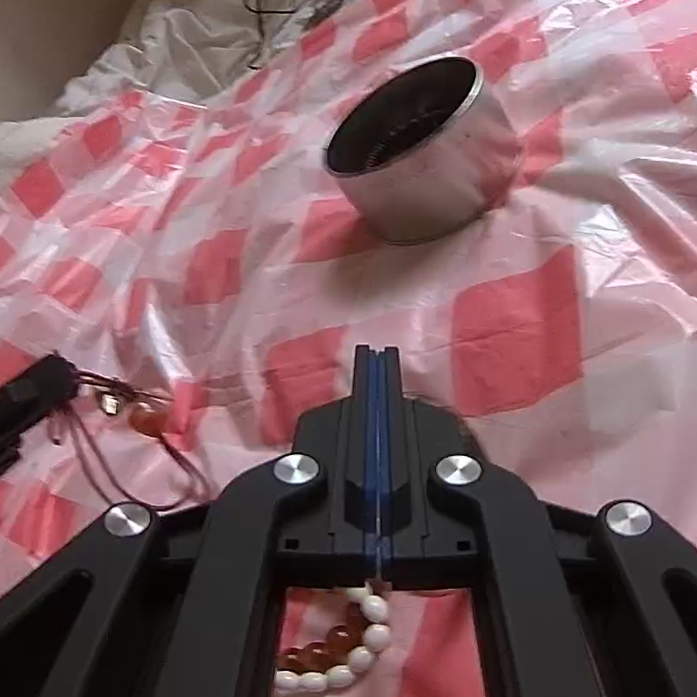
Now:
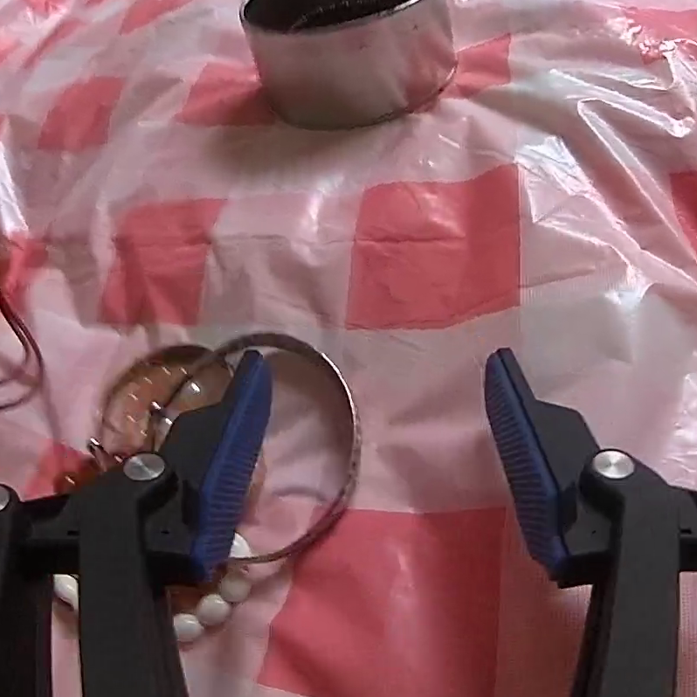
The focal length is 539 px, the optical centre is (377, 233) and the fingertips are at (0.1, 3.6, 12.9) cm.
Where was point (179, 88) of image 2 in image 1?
[292, 231]
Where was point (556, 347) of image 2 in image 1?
[614, 408]
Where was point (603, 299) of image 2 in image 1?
[649, 357]
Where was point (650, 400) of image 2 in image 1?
out of view
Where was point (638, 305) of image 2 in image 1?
[681, 354]
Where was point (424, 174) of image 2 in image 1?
[500, 271]
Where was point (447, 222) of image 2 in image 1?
[523, 311]
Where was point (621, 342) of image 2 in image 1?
[666, 393]
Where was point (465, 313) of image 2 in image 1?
[545, 390]
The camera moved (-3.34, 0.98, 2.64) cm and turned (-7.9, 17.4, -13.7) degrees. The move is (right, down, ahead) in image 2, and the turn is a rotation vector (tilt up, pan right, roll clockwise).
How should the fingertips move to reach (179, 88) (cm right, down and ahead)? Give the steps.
Match in image 1: (292, 231)
Lens distortion: too large to triangulate
Estimated depth ≈ 27.4 cm
Right of the camera ≈ -10.8 cm
Down from the camera ≈ -8.0 cm
Offset = (right, down, depth) - fingertips = (-10.8, -8.0, 27.4) - (0.1, 3.6, 12.9) = (-10.9, -11.6, 14.5) cm
If I closed now, would that point be between the fingertips? no
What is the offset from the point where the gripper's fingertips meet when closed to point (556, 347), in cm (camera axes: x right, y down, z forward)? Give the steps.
Match in image 1: (614, 408)
Lens distortion: too large to triangulate
Estimated depth ≈ 13.1 cm
Right of the camera ≈ 4.6 cm
Down from the camera ≈ 2.9 cm
Offset = (right, down, depth) - fingertips = (4.6, 2.9, 13.1) - (0.1, 3.6, 12.9) = (4.5, -0.7, 0.2) cm
If I closed now, would that point be between the fingertips? maybe
